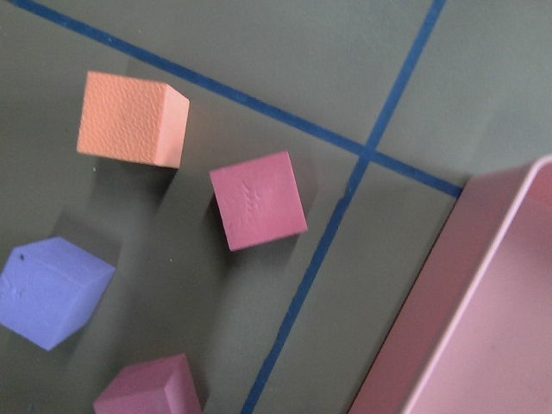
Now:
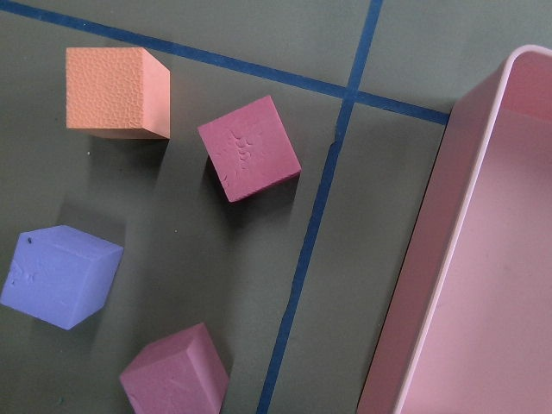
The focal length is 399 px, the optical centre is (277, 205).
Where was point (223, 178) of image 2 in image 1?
[228, 226]
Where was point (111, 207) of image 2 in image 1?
[110, 226]
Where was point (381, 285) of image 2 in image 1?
[367, 346]
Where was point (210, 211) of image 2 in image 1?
[208, 246]
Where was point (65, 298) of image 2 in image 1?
[50, 320]
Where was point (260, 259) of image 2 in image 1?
[250, 301]
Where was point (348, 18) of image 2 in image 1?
[377, 76]
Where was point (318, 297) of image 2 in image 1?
[303, 347]
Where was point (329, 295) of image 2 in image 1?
[313, 347]
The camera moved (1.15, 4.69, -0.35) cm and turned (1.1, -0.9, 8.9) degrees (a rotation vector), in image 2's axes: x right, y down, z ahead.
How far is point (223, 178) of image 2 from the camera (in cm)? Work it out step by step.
Match in image 1: (228, 226)
Lens distortion: small
Corrected for the turn = (228, 226) rotated by (-1.1, 0.9, -8.9) degrees = (239, 240)
Shift in y = 240 − 178 = 62 px
Pixels from centre = 240 − 205 = 35 px
Depth = (focal length × move down − pixels from centre × move ahead) ÷ shift = (399 × 4.69 − 35 × (-0.35)) ÷ 62 = (1871.31 − (-12.25)) ÷ 62 = 1883.56 ÷ 62 = 30.4 cm
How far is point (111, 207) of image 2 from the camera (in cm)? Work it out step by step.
Match in image 1: (110, 226)
Lens distortion: small
Corrected for the turn = (110, 226) rotated by (-1.1, 0.9, -8.9) degrees = (123, 259)
Shift in y = 259 − 207 = 52 px
Pixels from centre = 259 − 205 = 54 px
Depth = (focal length × move down − pixels from centre × move ahead) ÷ shift = (399 × 4.69 − 54 × (-0.35)) ÷ 52 = (1871.31 − (-18.9)) ÷ 52 = 1890.21 ÷ 52 = 36.4 cm
